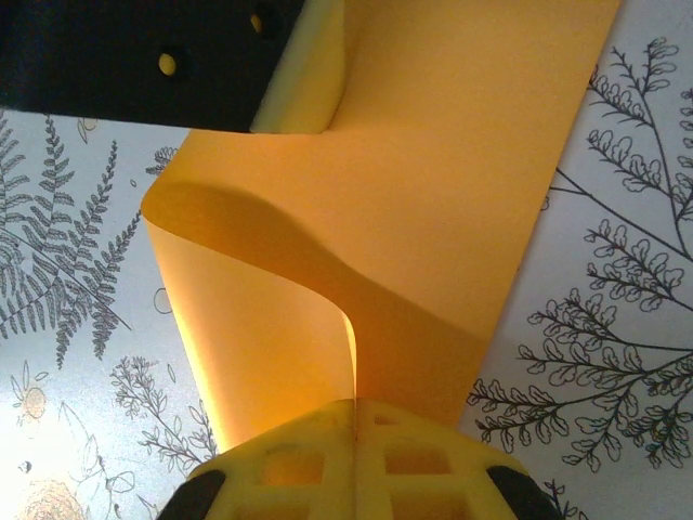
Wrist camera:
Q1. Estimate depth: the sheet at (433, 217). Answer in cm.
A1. 9.7 centimeters

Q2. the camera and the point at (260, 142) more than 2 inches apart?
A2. Yes

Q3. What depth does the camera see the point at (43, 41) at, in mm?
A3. 54 millimeters

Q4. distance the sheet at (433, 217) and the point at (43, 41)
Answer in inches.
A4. 3.0 inches

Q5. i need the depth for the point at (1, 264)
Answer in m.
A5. 0.159 meters

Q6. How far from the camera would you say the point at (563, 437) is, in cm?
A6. 8.5 centimeters

